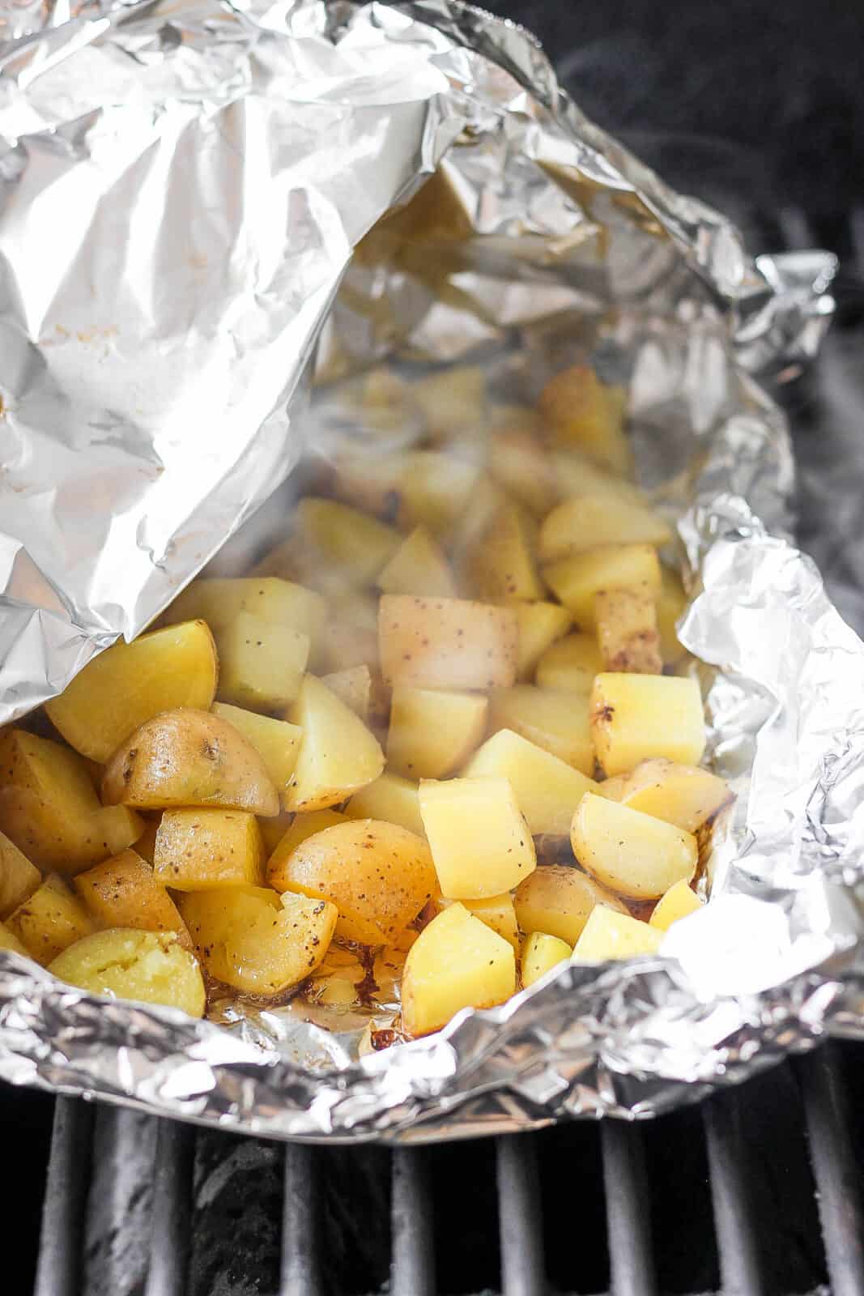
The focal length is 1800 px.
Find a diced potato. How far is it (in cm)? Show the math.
Location: (189, 766)
Opposite edges: (109, 761), (268, 775)
Apparent size = √((268 − 109)² + (775 − 761)²) = 160 px
Physical size ≈ 3.5 cm
Distance = focal length × physical size ÷ apparent size = 1800 × 3.5 ÷ 160 = 39.4 cm
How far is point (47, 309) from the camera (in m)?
0.40
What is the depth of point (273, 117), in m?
0.41
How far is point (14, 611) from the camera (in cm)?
38.9
